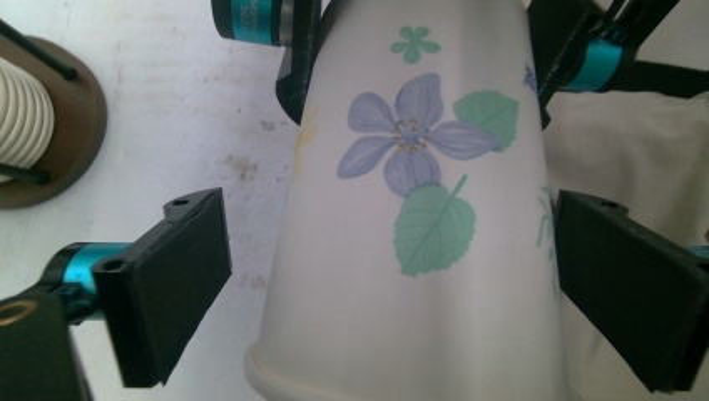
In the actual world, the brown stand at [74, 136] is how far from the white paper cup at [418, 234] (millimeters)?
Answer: Approximately 239 millimeters.
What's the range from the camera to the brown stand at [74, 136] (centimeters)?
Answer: It's 21.2 centimeters away.
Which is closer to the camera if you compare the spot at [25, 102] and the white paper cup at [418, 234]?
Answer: The white paper cup at [418, 234] is closer.
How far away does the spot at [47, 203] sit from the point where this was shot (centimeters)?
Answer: It's roughly 21.5 centimeters from the lens.
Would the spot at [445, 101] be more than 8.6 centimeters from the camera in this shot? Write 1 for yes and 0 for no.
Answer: 0
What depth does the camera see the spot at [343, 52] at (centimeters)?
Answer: 6.9 centimeters.
